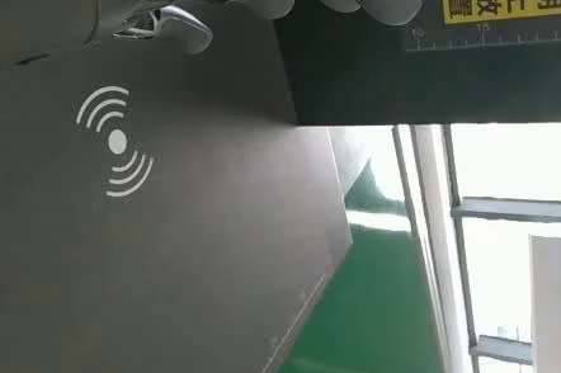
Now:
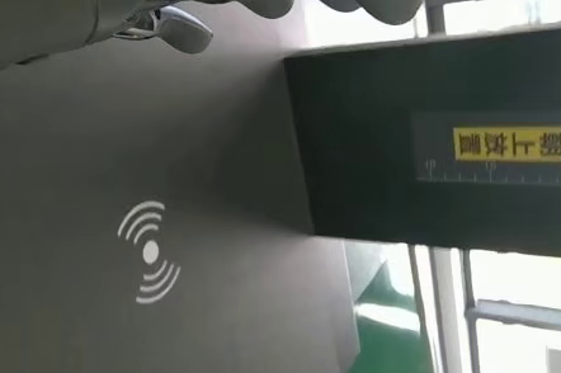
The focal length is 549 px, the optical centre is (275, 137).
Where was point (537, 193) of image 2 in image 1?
[534, 52]
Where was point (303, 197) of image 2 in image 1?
[284, 85]
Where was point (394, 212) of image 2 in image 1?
[380, 90]
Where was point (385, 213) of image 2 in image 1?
[371, 93]
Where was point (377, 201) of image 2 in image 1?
[362, 80]
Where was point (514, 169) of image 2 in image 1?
[509, 27]
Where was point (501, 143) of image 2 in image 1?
[495, 0]
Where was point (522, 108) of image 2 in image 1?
out of view
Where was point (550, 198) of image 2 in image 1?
[548, 57]
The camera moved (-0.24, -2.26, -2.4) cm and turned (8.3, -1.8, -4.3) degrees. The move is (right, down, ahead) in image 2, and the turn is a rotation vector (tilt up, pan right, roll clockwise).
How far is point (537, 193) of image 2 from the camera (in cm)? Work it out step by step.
Match in image 1: (534, 52)
Lens distortion: small
Corrected for the turn = (534, 52) rotated by (-8.3, 1.8, 4.3) degrees = (556, 152)
Shift in y = 152 − 193 = -41 px
Pixels from centre = 152 − 137 = 15 px
Depth = (focal length × move down − pixels from centre × move ahead) ÷ shift = (549 × (-2.26) − 15 × (-2.4)) ÷ (-41) = (-1240.74 − (-36)) ÷ (-41) = -1204.74 ÷ (-41) = 29.4 cm
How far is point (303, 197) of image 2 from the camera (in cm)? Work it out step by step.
Match in image 1: (284, 85)
Lens distortion: small
Corrected for the turn = (284, 85) rotated by (-8.3, 1.8, 4.3) degrees = (302, 166)
Shift in y = 166 − 197 = -31 px
Pixels from centre = 166 − 137 = 29 px
Depth = (focal length × move down − pixels from centre × move ahead) ÷ shift = (549 × (-2.26) − 29 × (-2.4)) ÷ (-31) = (-1240.74 − (-69.6)) ÷ (-31) = -1171.14 ÷ (-31) = 37.8 cm
